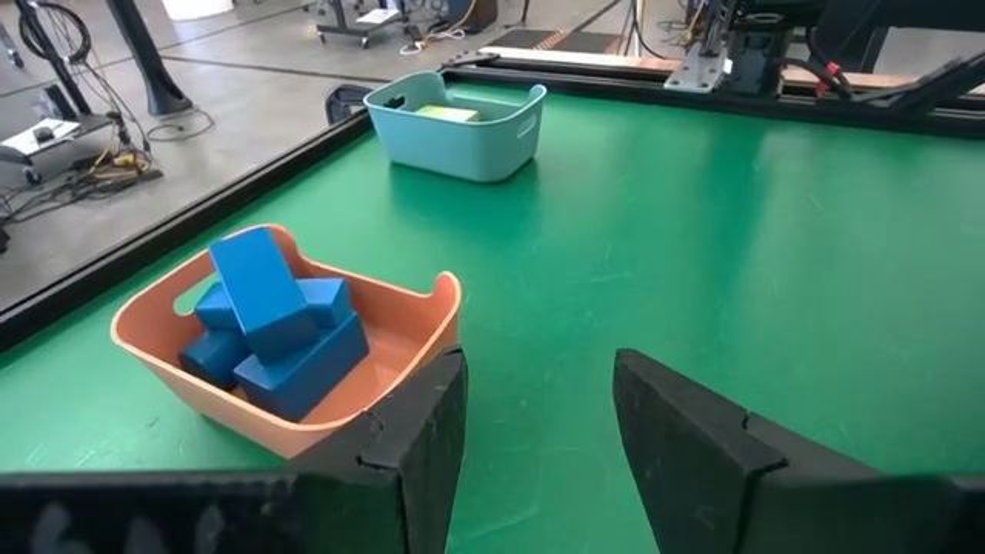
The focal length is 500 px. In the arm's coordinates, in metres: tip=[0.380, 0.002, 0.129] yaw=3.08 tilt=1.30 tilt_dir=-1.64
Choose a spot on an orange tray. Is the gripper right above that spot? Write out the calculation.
Orange tray: at (391, 347)
Going straight down, the gripper lands: below the picture
Error right in the picture ~ -0.070 m
Error up in the picture ~ 0.131 m
Picture right, in the arm's axes = (cos(yaw), sin(yaw)) = (cos(3.08), sin(3.08)) = (-0.998, 0.062)
Picture up, in the arm's axes = (-sin(yaw), cos(yaw)) = (-0.062, -0.998)
Move = error right * picture right + error up * picture up = -0.070 * (-0.998, 0.062) + 0.131 * (-0.062, -0.998) = (0.062, -0.135) m
New position = tip + move = (0.380, 0.002) + (0.062, -0.135) = (0.442, -0.133) m
Distance to move = sqrt(0.062**2 + (-0.135)**2) = 0.149 m
Lined up (within 0.02 m)? 0.149 >= 0.02, so no
